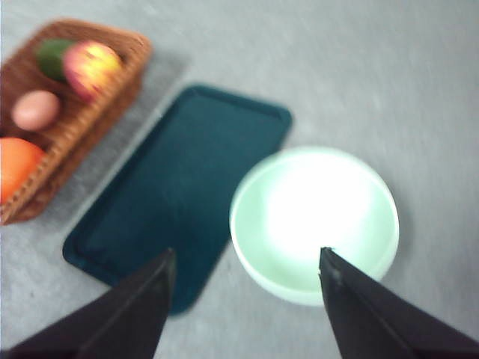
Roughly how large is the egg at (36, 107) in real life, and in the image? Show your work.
Real size ≈ 5.4 cm
Edges: (26, 129), (45, 91)
Size in pixels = √((45 − 26)² + (129 − 91)²) = 42 px
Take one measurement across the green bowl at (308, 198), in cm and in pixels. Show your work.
Real size ≈ 14.7 cm
Edges: (238, 255), (389, 190)
Size in pixels = √((389 − 238)² + (255 − 190)²) = 164 px
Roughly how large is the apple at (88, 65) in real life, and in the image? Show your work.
Real size ≈ 6.4 cm
Edges: (70, 84), (108, 47)
Size in pixels = √((108 − 70)² + (84 − 47)²) = 53 px
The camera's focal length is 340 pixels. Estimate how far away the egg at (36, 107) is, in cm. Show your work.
Depth = focal length × real size / size in pixels = 340 × 5.4 / 42 = 43.7 cm
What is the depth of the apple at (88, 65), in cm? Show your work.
Depth = focal length × real size / size in pixels = 340 × 6.4 / 53 = 41.1 cm
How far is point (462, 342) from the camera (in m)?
0.068
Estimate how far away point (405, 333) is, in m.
0.072
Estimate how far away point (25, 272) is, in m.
0.362
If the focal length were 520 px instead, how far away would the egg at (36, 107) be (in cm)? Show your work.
Depth = focal length × real size / size in pixels = 520 × 5.4 / 42 = 66.9 cm
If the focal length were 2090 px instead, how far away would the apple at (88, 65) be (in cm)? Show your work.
Depth = focal length × real size / size in pixels = 2090 × 6.4 / 53 = 252.4 cm
